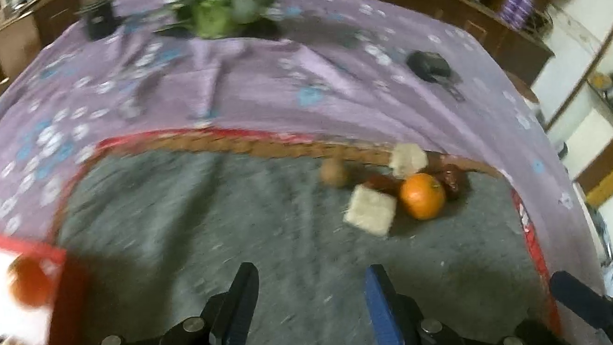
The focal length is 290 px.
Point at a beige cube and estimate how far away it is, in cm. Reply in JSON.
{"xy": [372, 211], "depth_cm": 17.1}
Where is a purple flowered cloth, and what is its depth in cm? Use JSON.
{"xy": [338, 77], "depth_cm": 27.9}
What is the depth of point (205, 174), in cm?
18.8
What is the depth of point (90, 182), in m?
0.169
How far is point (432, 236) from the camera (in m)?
0.194
